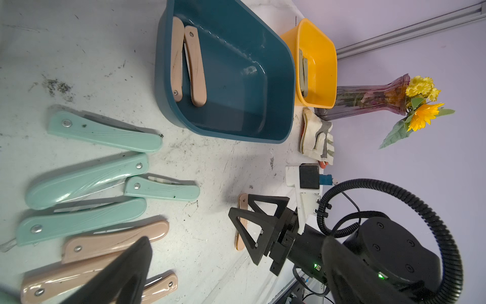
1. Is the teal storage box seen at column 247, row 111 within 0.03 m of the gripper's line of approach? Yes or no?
Yes.
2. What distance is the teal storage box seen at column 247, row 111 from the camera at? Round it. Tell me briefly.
0.33 m or so.
